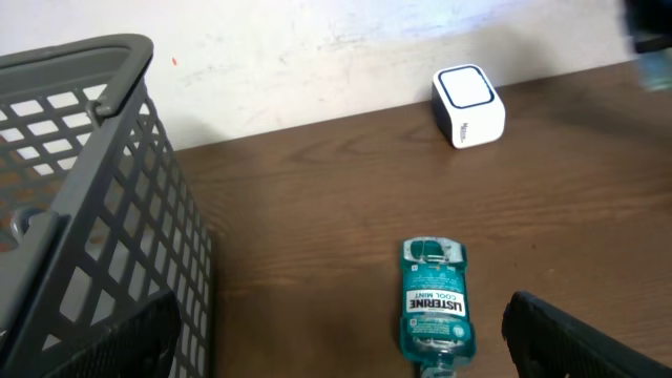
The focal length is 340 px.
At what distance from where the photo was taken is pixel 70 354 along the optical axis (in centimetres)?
6.4

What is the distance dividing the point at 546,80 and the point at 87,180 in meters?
0.77

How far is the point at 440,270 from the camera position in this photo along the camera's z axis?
1.214 ft

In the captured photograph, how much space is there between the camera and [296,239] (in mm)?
473

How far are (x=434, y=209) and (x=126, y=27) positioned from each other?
545 mm

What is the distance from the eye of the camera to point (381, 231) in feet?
1.52

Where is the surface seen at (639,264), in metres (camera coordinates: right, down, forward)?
(0.338, 0.084, 0.379)

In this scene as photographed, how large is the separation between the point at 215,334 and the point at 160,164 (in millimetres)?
207

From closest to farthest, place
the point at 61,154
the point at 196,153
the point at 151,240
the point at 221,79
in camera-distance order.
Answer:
the point at 151,240 → the point at 61,154 → the point at 221,79 → the point at 196,153

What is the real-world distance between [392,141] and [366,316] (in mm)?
321

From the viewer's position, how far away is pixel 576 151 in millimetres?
519

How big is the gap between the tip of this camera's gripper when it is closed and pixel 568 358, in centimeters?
5.5

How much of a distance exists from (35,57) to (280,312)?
0.35 metres

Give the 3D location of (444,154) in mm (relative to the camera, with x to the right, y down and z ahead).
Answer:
(173, -56, 555)

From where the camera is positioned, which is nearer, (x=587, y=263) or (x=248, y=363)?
(x=248, y=363)

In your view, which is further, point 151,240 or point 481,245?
point 481,245

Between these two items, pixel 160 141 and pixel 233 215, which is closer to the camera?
pixel 160 141

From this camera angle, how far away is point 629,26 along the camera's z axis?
0.35 metres

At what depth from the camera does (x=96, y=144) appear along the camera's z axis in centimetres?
21.1

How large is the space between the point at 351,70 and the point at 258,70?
0.17 meters

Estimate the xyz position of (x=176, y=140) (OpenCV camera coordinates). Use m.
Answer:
(-0.318, -0.097, 0.667)

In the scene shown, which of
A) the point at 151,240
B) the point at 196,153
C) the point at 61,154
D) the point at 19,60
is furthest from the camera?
the point at 196,153

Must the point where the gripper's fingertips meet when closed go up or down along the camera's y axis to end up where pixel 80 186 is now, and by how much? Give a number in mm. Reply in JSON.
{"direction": "up", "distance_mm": 35}

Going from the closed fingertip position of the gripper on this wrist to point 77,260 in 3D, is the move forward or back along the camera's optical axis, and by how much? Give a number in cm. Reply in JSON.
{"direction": "forward", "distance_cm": 7.3}

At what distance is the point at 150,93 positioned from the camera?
0.60 meters

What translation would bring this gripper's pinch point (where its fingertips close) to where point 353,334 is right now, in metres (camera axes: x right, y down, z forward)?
(0.017, 0.123, 0.273)

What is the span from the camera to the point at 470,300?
37.7cm
